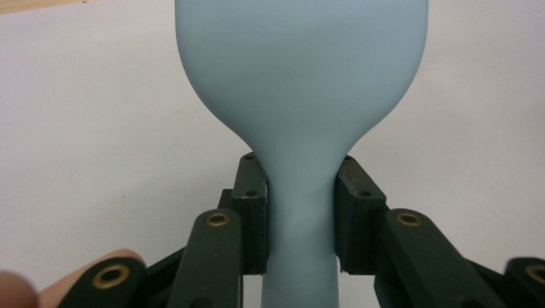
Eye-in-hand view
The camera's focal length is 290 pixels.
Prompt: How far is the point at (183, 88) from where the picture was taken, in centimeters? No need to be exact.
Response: 23

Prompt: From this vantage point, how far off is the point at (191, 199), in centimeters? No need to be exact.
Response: 18

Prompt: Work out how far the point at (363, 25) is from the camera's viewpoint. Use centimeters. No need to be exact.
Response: 7

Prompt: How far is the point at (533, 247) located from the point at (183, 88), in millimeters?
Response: 272

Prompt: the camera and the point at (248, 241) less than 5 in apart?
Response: yes

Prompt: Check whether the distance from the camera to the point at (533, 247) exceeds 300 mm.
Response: no

